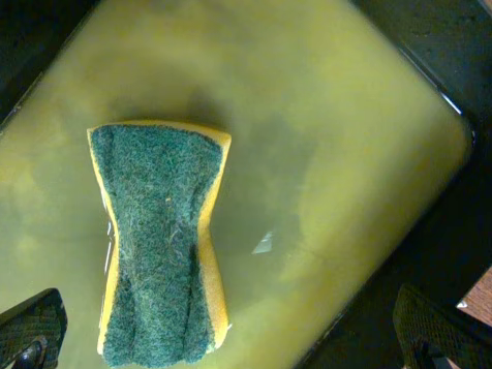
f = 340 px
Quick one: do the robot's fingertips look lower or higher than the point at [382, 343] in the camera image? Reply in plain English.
In the camera image, the robot's fingertips appear higher than the point at [382, 343].
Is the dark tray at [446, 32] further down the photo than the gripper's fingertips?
No.
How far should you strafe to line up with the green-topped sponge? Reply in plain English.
For the green-topped sponge: 0.024 m to the left.
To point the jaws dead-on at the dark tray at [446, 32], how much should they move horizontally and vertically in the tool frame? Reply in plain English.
Move the gripper 0.084 m to the right and 0.069 m up.
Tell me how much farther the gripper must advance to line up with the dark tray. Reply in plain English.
Roughly 0.072 m ahead of the tips.
